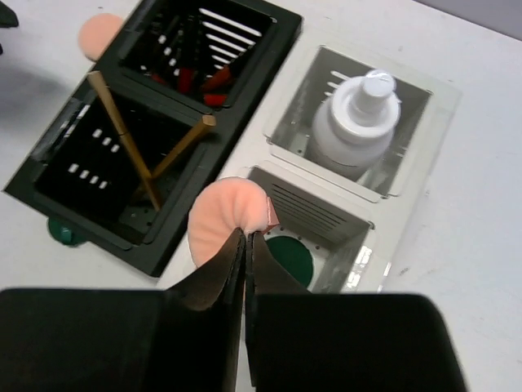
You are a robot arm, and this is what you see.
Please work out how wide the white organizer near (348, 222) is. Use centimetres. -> Maybe 10.5 cm.
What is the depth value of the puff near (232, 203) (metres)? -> Maybe 0.147 m.
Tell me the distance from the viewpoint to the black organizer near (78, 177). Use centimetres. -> It's roughly 21.6 cm from the lens.
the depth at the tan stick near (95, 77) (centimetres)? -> Somewhere near 19.1 cm.
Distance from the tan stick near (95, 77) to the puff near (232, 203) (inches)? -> Close to 4.9 in.
